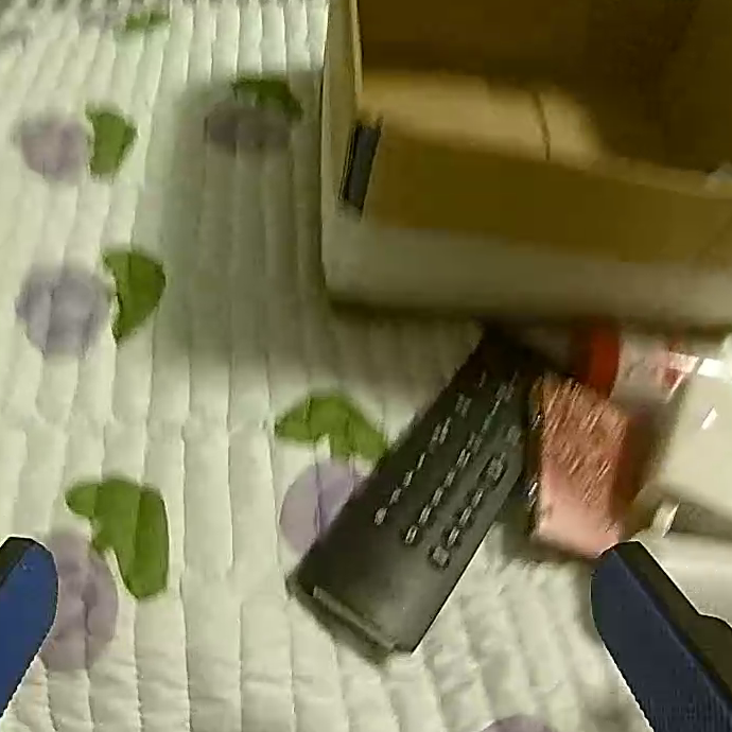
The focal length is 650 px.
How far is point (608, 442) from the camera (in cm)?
23.4
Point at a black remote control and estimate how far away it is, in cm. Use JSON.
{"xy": [397, 551], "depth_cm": 19.4}
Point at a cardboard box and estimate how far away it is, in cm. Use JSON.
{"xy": [561, 120], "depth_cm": 33.7}
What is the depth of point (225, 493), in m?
0.208
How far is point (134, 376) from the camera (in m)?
0.233
